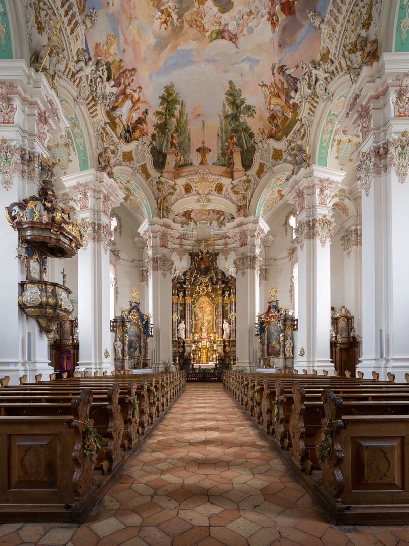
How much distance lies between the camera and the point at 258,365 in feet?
62.8

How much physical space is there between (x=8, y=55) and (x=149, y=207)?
11.4 meters

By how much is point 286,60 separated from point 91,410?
44.4 feet

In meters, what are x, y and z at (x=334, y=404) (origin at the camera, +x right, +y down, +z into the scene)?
(1.03, 1.04, 3.40)

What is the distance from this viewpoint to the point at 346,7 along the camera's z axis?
10.7 metres

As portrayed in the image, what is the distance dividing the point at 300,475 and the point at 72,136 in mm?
11653

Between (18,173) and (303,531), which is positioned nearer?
(303,531)

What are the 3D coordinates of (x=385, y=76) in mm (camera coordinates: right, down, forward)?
(3649, -3960, 8648)

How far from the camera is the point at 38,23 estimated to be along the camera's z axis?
356 inches

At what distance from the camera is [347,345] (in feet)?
56.0

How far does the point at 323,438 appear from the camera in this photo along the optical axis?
359 cm

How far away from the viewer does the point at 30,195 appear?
8500 millimetres

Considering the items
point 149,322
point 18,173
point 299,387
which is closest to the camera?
point 299,387

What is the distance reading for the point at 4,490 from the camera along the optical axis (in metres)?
3.47

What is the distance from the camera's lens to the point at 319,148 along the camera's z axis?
13562 mm

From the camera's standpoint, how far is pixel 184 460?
5367 mm

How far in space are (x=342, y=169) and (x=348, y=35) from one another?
17.6 feet

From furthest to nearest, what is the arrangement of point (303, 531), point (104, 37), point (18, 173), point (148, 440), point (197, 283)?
point (197, 283)
point (104, 37)
point (18, 173)
point (148, 440)
point (303, 531)

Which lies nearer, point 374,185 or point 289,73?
point 374,185

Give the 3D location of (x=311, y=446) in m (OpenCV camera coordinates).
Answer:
(1.20, 1.94, 4.80)

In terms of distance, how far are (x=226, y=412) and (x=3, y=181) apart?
6784 millimetres

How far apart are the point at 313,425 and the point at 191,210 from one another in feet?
71.7

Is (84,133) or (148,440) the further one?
(84,133)
